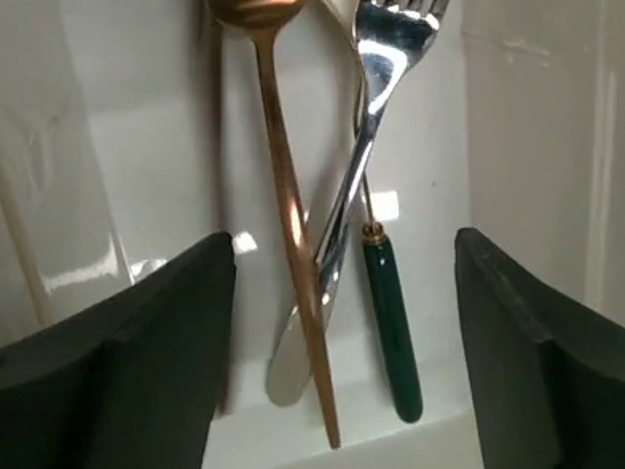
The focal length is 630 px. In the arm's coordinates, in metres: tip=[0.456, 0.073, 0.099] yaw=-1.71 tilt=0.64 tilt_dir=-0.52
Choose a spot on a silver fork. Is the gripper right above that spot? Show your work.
Silver fork: pixel (393, 29)
Where the gripper would land: (297, 166)
Offset right in the picture ≈ 0.030 m
Offset up in the picture ≈ 0.046 m
Picture right, in the arm's axes = (cos(yaw), sin(yaw)) = (cos(-1.71), sin(-1.71)) = (-0.139, -0.990)
Picture up, in the arm's axes = (-sin(yaw), cos(yaw)) = (0.990, -0.139)
Move = offset right × picture right + offset up × picture up = 0.030 × (-0.139, -0.990) + 0.046 × (0.990, -0.139) = (0.041, -0.036) m
Goal = tip + move = (0.456, 0.073) + (0.041, -0.036) = (0.497, 0.037) m
Length of the move = √(0.041² + (-0.036)²) = 0.055 m
Lined up (within 0.02 m)? 0.055 ≥ 0.02, so no
